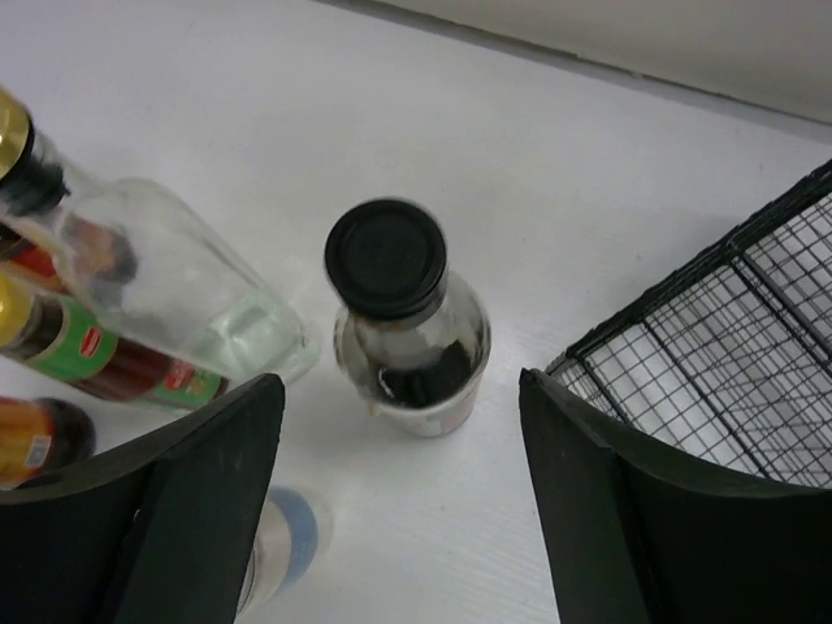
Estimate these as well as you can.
How far does the TCP still need to travel forward to reach the level of the bottle at pixel (154, 273)?
A: 11.2 centimetres
B: 5.5 centimetres
B
To center the gripper on the bottle at pixel (154, 273), go left or right?
A: right
B: left
B
distance from camera to the gold cap at pixel (13, 113)?
A: 13.1 centimetres
B: 26.9 centimetres
A
How far do the fingertips need to slide left or right to match up with the gold cap at pixel (13, 113)?
A: right: 9.9 centimetres
B: left: 9.9 centimetres
B
